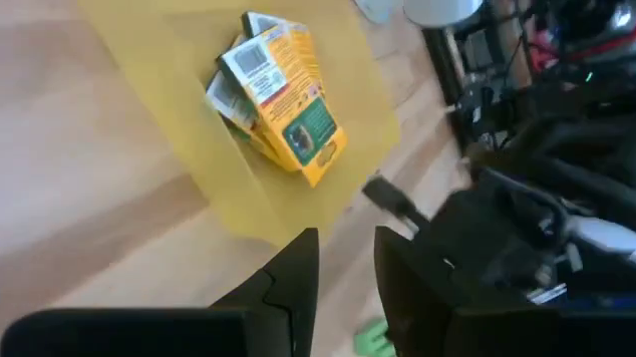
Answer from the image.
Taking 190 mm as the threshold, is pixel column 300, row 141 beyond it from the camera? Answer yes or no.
yes
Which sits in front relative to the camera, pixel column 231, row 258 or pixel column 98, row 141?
Pixel column 98, row 141, I think.
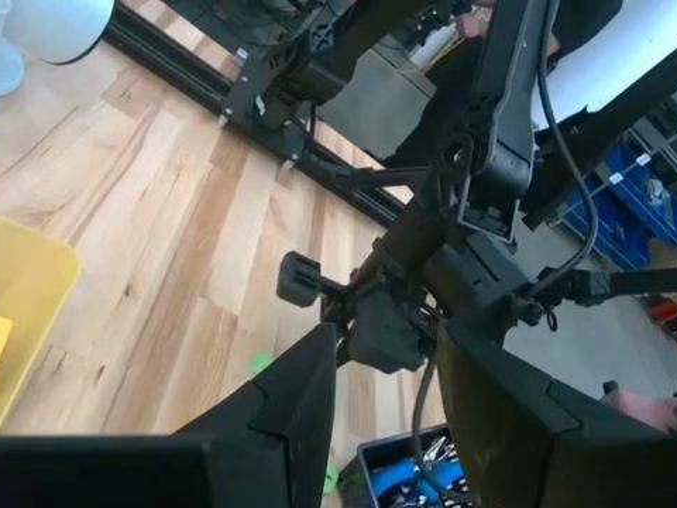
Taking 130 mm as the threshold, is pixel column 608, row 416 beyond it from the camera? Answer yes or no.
no
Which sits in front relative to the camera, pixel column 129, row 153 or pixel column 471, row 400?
Pixel column 471, row 400, I think.
